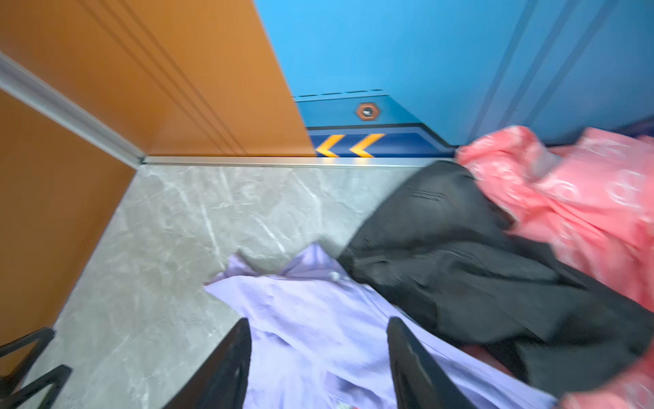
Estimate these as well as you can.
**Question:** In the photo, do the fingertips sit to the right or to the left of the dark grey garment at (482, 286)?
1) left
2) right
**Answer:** 1

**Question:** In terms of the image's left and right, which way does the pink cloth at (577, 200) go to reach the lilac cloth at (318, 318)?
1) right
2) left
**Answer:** 2

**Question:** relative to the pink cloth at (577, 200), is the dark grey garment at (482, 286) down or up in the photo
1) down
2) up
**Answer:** 1

